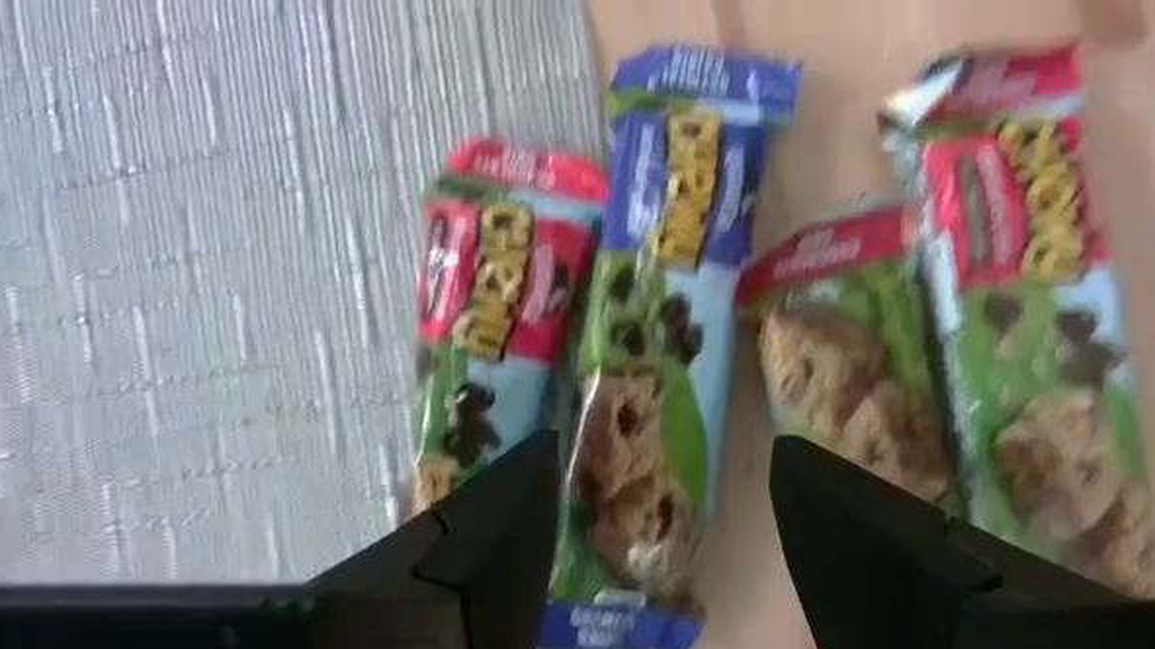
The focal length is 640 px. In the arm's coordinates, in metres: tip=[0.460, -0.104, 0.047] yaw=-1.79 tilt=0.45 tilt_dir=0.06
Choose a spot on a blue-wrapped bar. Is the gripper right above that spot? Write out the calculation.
Blue-wrapped bar: at (655, 352)
Spot straight below the gripper: (683, 459)
Gap right in the picture ≈ -0.005 m
Gap up in the picture ≈ 0.021 m
Picture right, in the arm's axes = (cos(yaw), sin(yaw)) = (cos(-1.79), sin(-1.79)) = (-0.217, -0.976)
Picture up, in the arm's axes = (-sin(yaw), cos(yaw)) = (0.976, -0.217)
Move = gap right · picture right + gap up · picture up = -0.005 · (-0.217, -0.976) + 0.021 · (0.976, -0.217) = (0.022, 0.000) m
Goal = tip + move = (0.460, -0.104) + (0.022, 0.000) = (0.482, -0.104) m
Distance to move = √(0.022² + 0.000²) = 0.022 m
Lined up (within 0.02 m)? 0.022 ≥ 0.02, so no
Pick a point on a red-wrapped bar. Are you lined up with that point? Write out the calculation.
Red-wrapped bar: at (487, 321)
Spot straight below the gripper: (683, 459)
Gap right in the picture ≈ -0.040 m
Gap up in the picture ≈ 0.028 m
Picture right, in the arm's axes = (cos(yaw), sin(yaw)) = (cos(-1.79), sin(-1.79)) = (-0.217, -0.976)
Picture up, in the arm's axes = (-sin(yaw), cos(yaw)) = (0.976, -0.217)
Move = gap right · picture right + gap up · picture up = -0.040 · (-0.217, -0.976) + 0.028 · (0.976, -0.217) = (0.036, 0.033) m
Goal = tip + move = (0.460, -0.104) + (0.036, 0.033) = (0.496, -0.071) m
Distance to move = √(0.036² + 0.033²) = 0.049 m
Lined up (within 0.02 m)? 0.049 ≥ 0.02, so no
